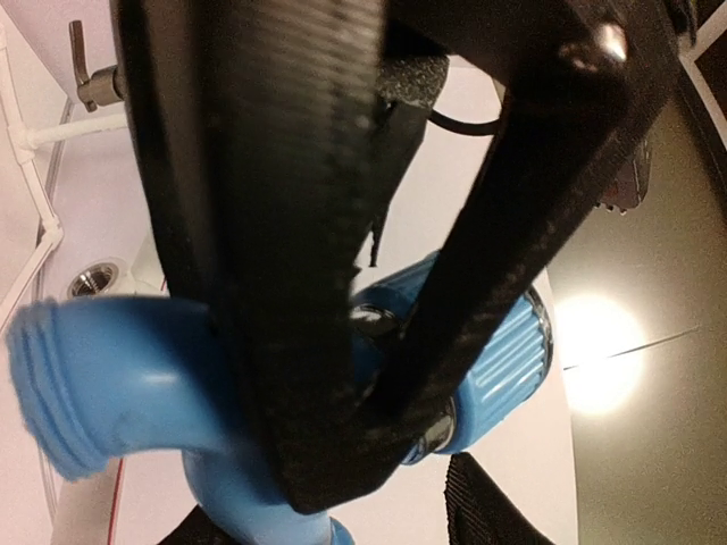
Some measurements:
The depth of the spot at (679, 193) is 0.81 m.
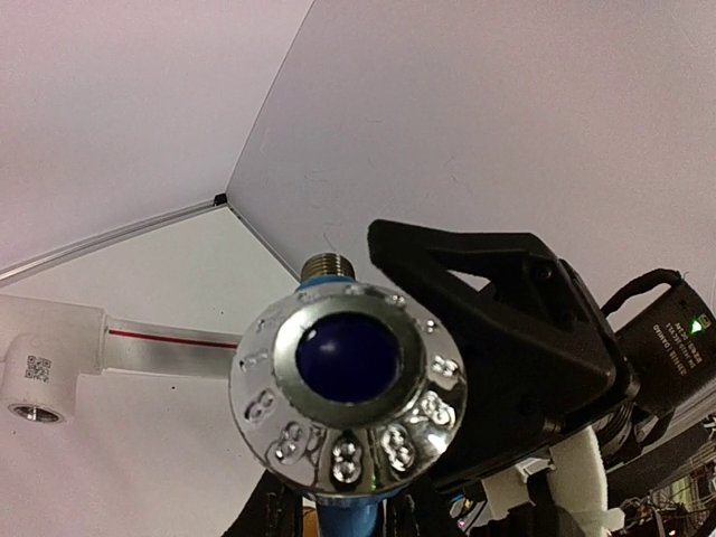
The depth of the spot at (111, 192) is 0.61 m.
